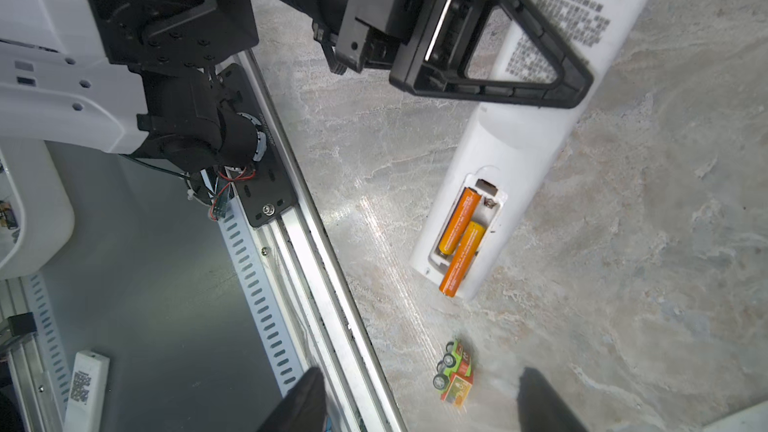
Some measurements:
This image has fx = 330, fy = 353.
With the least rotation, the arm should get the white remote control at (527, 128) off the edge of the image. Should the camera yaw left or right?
left
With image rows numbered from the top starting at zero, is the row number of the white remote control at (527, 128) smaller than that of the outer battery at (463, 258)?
yes
